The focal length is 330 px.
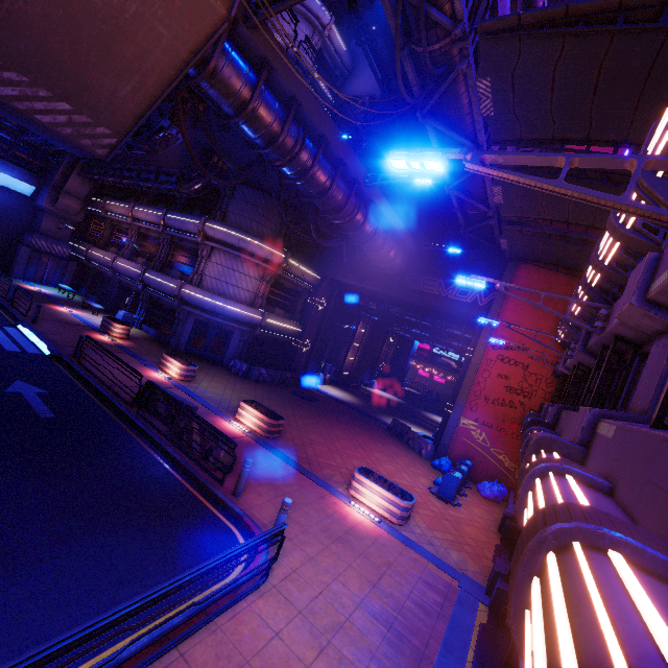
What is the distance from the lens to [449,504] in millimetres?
14117

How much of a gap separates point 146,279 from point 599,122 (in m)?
26.4

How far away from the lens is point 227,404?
16297mm

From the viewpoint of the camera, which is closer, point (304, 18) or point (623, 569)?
point (623, 569)

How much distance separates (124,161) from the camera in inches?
1153

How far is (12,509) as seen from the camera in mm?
6457

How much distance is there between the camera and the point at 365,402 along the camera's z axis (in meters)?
30.7

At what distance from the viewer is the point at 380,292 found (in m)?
26.8

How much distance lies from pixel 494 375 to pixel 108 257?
1221 inches

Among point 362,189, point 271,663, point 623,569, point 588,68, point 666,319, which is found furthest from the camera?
point 362,189

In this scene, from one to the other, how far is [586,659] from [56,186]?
39.3 metres

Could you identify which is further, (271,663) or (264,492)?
(264,492)

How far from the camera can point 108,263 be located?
28156 mm

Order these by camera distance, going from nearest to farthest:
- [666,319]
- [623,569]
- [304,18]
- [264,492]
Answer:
[623,569]
[666,319]
[264,492]
[304,18]

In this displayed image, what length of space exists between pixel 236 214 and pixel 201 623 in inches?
881

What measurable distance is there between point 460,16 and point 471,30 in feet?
2.28

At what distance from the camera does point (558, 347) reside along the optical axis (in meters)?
17.5

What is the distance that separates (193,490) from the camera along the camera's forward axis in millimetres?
9109

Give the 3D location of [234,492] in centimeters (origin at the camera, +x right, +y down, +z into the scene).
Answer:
(-273, 434, 916)

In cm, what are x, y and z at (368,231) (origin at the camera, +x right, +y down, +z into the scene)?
(195, -574, 1864)

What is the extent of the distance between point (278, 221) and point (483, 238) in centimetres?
1402

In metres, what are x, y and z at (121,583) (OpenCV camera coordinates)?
(-3.69, 4.35, 5.81)

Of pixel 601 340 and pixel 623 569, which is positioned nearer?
pixel 623 569
